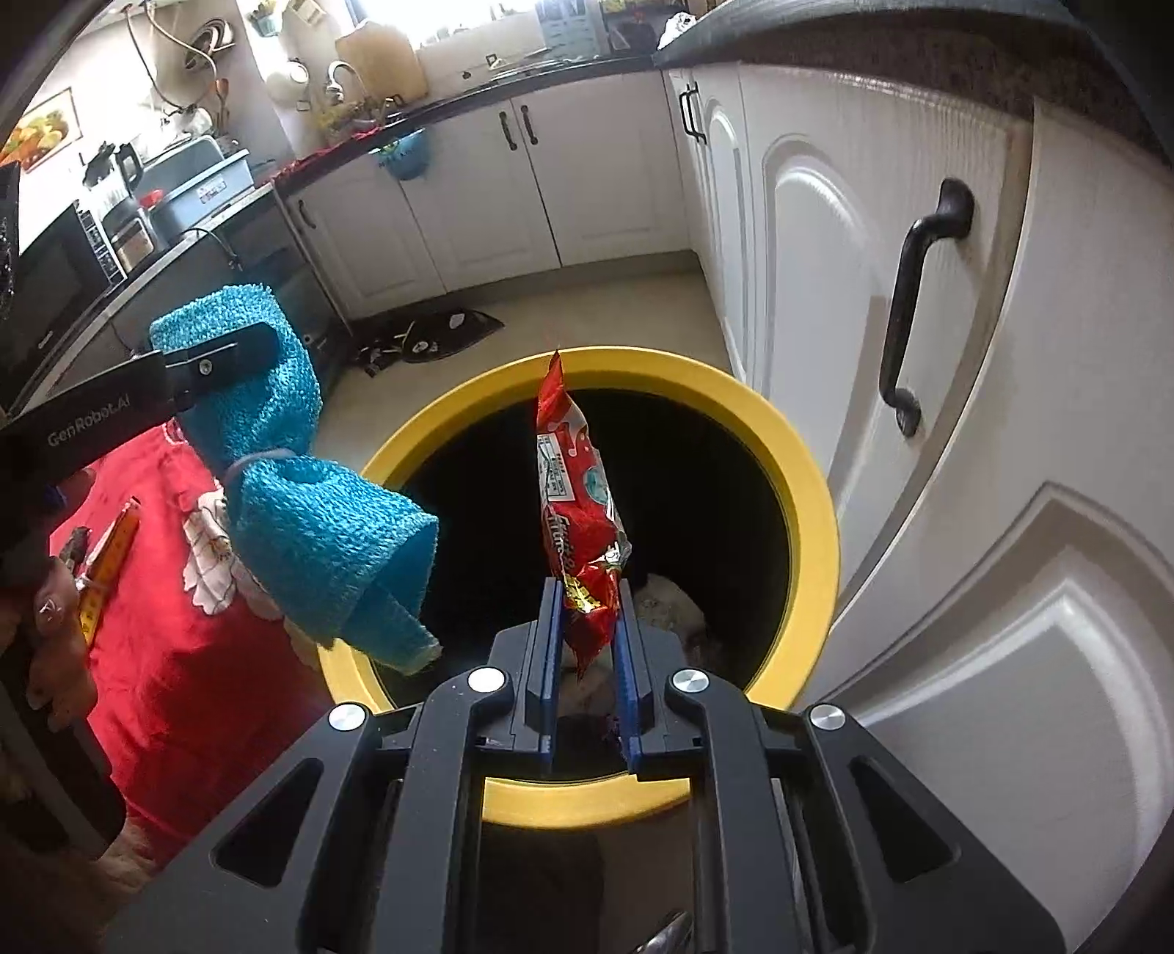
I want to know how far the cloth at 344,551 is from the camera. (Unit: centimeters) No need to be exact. I'd say 11 centimeters.
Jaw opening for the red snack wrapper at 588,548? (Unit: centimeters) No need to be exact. About 2 centimeters.
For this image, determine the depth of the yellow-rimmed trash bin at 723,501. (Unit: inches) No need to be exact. Looks like 11 inches.
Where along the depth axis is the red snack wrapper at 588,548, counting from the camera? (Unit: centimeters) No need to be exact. The camera is 13 centimeters from the red snack wrapper at 588,548.
